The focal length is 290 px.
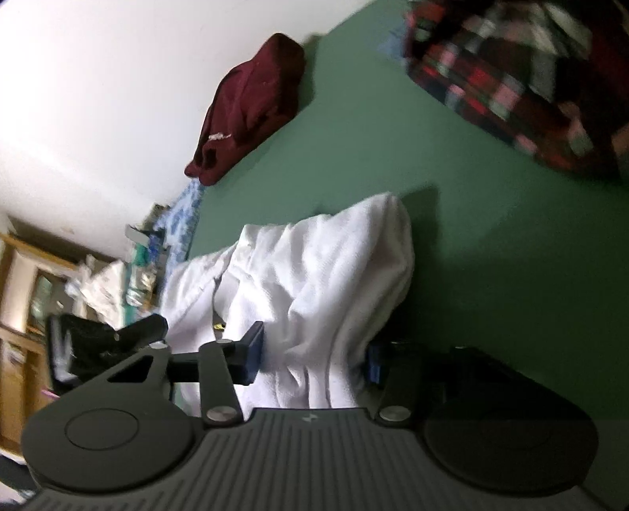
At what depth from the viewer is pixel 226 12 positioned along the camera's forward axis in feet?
1.154

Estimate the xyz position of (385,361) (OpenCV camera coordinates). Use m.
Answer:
(0.022, 0.033, 0.086)

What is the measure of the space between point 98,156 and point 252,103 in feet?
2.420

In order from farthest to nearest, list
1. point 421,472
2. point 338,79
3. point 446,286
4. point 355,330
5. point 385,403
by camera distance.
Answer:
point 338,79 → point 446,286 → point 355,330 → point 385,403 → point 421,472

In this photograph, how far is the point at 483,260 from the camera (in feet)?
0.448

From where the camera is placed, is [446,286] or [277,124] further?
[277,124]

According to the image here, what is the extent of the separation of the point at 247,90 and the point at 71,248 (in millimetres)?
2011

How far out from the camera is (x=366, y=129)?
0.246 meters

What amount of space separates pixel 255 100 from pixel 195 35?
243mm

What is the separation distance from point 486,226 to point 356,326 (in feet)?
0.295

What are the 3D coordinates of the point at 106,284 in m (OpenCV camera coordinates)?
(-0.862, 0.119, 1.004)

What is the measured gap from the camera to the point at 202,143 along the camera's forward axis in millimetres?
443

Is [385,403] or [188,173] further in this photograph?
[188,173]

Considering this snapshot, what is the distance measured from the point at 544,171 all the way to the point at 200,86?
0.617m

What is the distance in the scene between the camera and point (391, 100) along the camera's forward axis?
0.763 feet

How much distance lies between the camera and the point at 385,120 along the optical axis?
231 mm

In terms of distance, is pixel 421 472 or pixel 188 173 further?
pixel 188 173

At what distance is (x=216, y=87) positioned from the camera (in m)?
0.516

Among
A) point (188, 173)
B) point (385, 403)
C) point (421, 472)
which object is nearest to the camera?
point (421, 472)

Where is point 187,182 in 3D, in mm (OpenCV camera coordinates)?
(-403, -233, 859)

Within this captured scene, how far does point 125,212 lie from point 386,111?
1.242 meters

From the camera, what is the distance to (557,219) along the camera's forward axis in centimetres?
10.9

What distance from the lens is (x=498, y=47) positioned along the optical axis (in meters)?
0.110
